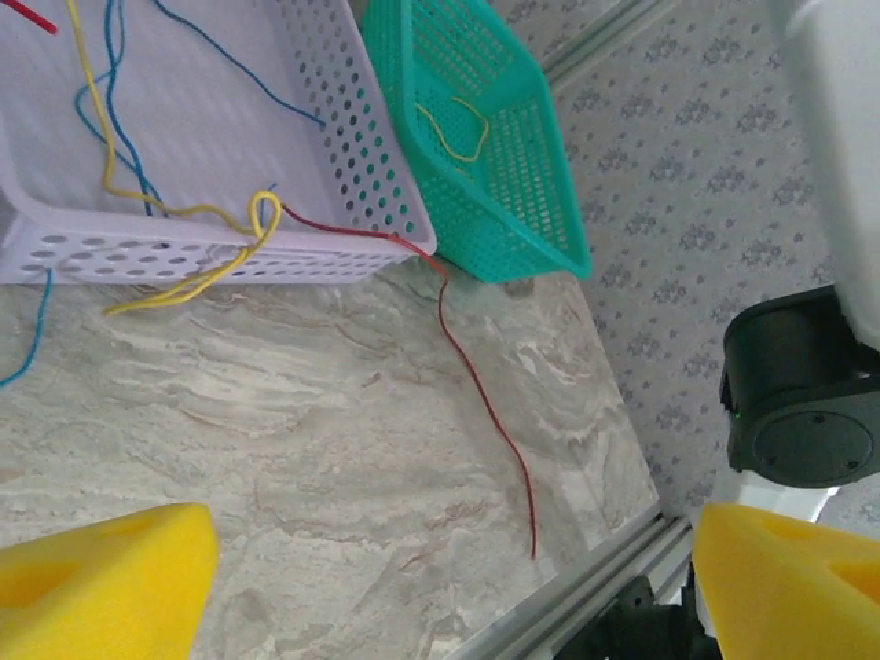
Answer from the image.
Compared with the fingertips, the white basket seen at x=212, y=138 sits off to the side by 16.9 cm left.
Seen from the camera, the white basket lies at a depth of 37.4 cm.
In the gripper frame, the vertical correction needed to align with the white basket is 3.2 cm up.
